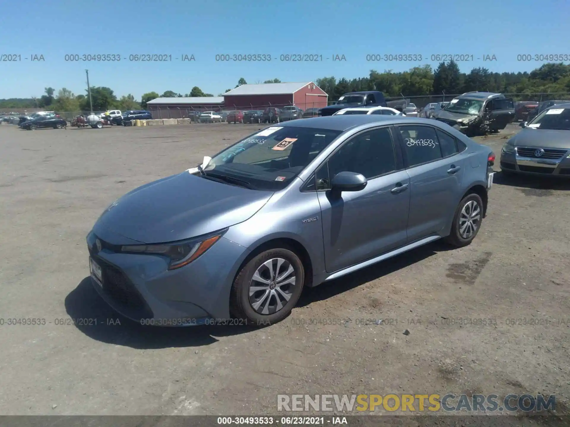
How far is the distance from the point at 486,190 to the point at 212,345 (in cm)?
416

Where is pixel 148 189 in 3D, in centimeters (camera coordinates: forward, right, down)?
(449, -138, -25)

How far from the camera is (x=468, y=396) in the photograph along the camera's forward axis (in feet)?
9.75

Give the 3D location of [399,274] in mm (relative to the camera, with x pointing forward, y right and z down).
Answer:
(4953, 1272, 680)

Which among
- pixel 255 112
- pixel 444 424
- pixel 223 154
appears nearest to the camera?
pixel 444 424

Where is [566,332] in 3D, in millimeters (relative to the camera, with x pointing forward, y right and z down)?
(3750, 2378, 1003)

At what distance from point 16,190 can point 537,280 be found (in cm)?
969

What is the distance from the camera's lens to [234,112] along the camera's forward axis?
48094 mm

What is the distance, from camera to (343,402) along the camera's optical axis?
2.93 m

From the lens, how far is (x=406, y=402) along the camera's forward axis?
9.61 feet

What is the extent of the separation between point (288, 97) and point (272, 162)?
63.1 metres

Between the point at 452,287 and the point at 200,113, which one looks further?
the point at 200,113

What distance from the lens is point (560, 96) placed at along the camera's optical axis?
33.2 metres

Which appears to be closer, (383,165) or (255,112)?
(383,165)

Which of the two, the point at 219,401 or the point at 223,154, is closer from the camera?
the point at 219,401

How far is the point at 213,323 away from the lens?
355 centimetres

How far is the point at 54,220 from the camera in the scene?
278 inches

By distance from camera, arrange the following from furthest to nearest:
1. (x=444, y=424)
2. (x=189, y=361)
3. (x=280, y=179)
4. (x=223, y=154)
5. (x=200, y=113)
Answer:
1. (x=200, y=113)
2. (x=223, y=154)
3. (x=280, y=179)
4. (x=189, y=361)
5. (x=444, y=424)

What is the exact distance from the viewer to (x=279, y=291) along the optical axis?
381 centimetres

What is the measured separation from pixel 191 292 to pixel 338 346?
1238 millimetres

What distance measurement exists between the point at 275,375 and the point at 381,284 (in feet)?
6.26

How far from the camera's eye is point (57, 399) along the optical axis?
2.94 metres

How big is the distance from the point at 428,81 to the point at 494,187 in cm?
6994
